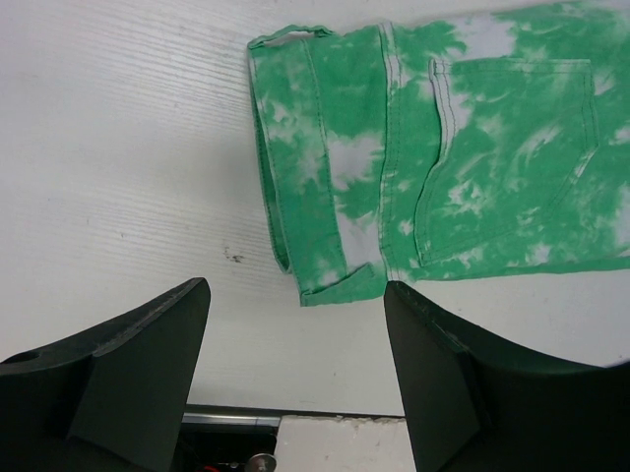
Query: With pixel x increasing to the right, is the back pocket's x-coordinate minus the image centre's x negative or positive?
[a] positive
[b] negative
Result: a
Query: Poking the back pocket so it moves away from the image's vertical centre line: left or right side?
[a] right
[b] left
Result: b
